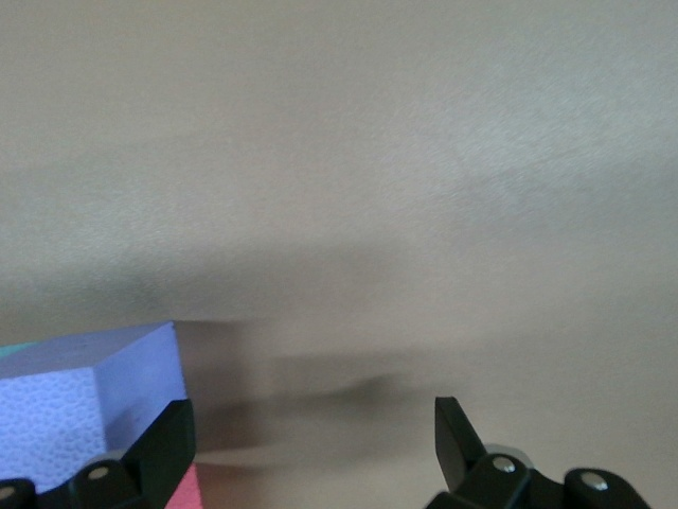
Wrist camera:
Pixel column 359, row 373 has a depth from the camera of 18.6 centimetres.
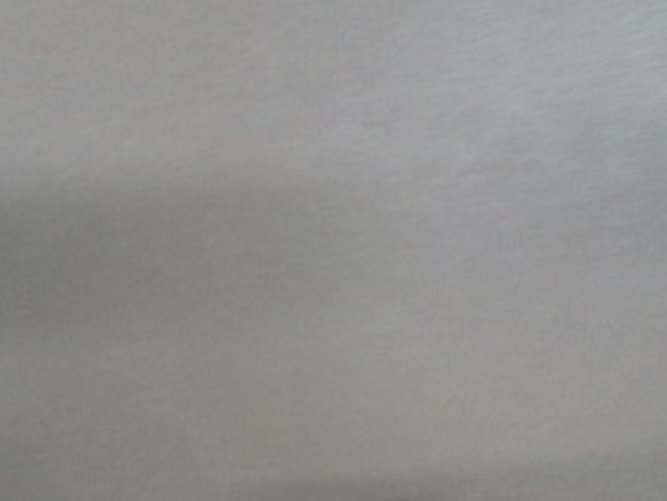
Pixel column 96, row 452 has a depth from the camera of 20.8 centimetres.
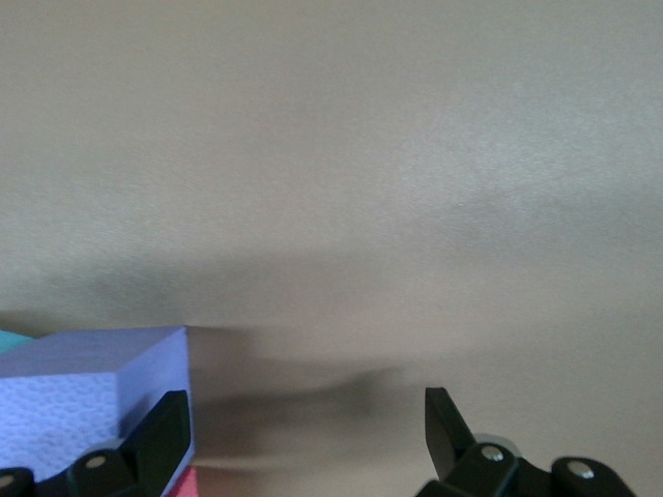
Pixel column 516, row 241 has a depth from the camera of 17.5 centimetres.
